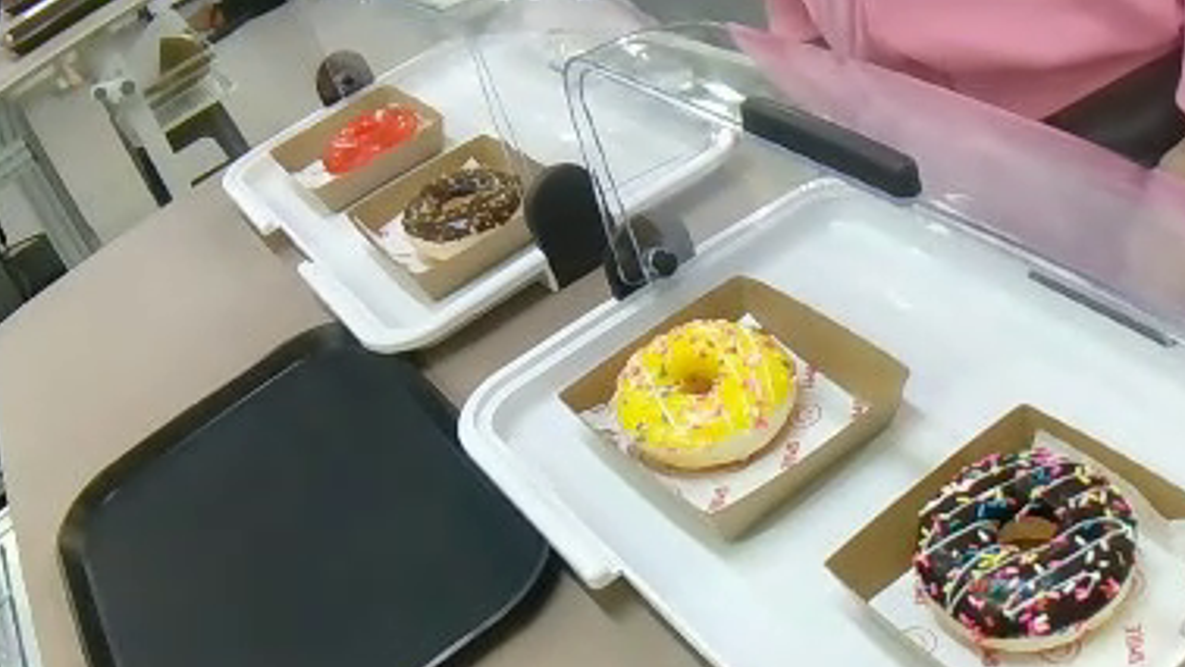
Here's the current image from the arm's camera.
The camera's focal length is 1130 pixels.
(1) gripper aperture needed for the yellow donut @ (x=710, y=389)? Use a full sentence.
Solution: The physical width of the yellow donut @ (x=710, y=389) comes out to 92 mm.
